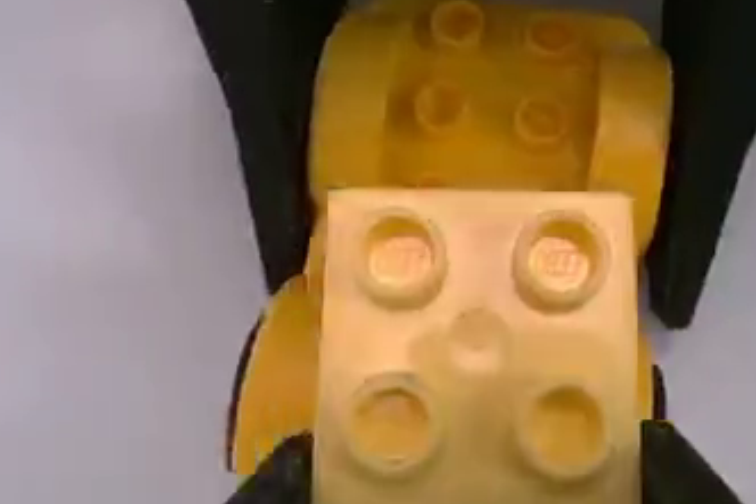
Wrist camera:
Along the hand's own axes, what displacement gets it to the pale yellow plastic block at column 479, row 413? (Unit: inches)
0.0 to the left / 0.5 up / 0.1 back
